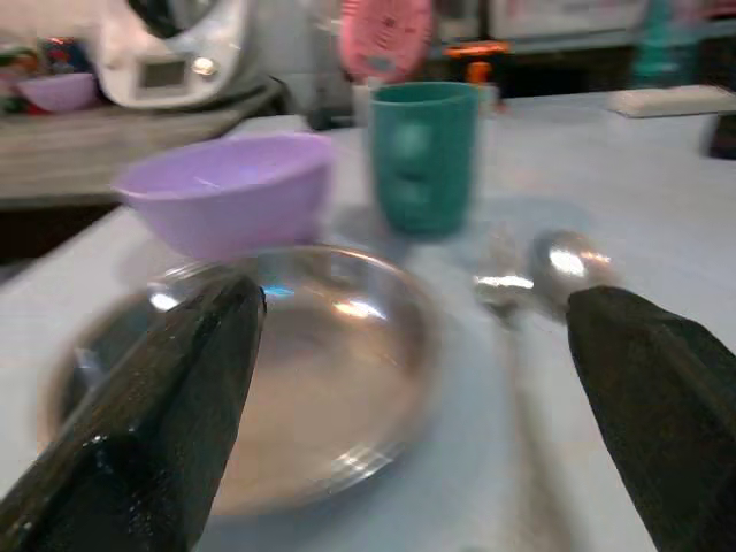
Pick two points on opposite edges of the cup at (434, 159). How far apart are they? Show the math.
True span ≈ 6.9 cm
Endpoints: (370, 159), (475, 159)
Span in the image = 475 - 370 = 105 px
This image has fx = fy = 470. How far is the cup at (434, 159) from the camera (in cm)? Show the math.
Depth = focal length × true span / span in the image = 470 × 6.9 / 105 = 30.9 cm
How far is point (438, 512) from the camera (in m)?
0.160
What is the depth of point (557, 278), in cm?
25.7
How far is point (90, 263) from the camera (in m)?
0.353
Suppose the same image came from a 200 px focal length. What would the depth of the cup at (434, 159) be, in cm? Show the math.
Depth = focal length × true span / span in the image = 200 × 6.9 / 105 = 13.1 cm
